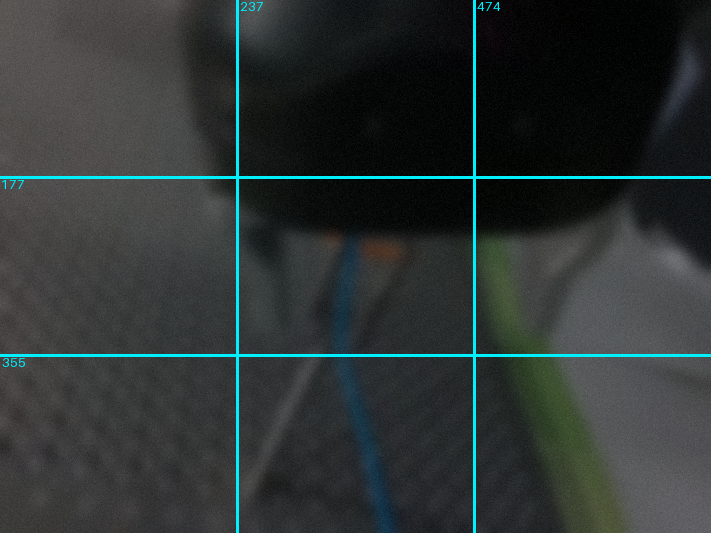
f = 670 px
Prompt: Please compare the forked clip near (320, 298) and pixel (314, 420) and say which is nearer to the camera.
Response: forked clip near (320, 298)

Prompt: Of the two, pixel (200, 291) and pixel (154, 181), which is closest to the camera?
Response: pixel (200, 291)

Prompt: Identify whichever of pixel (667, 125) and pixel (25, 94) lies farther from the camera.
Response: pixel (667, 125)

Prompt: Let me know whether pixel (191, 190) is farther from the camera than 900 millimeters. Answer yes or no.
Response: no

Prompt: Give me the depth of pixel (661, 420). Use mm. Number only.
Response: 538

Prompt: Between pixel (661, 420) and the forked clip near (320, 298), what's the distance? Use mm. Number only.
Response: 387

